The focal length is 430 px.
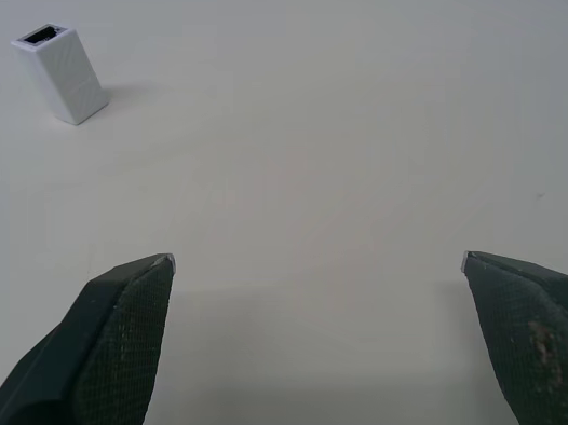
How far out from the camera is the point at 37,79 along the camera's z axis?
19.6 cm

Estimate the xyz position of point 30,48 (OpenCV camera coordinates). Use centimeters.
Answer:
(-10.8, -7.1, 18.3)

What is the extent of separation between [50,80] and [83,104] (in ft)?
0.065

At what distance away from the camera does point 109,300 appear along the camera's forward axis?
69 mm

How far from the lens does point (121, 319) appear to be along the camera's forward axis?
6.9 cm

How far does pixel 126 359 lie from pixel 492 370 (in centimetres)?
7.4

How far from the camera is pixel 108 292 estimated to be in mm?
71

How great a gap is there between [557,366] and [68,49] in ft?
0.704

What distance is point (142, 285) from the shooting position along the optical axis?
3.14 inches

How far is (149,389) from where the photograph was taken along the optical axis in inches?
3.20

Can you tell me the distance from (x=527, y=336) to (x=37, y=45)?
208 mm

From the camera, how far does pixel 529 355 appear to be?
0.237 feet

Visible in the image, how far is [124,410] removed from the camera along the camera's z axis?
6.9 cm

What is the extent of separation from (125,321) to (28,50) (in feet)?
0.542

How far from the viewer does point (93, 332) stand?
0.205 feet

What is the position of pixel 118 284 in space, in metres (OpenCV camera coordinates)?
(-0.029, 0.013, 0.074)

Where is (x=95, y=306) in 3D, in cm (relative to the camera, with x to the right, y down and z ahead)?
(-3.0, 1.5, 6.8)
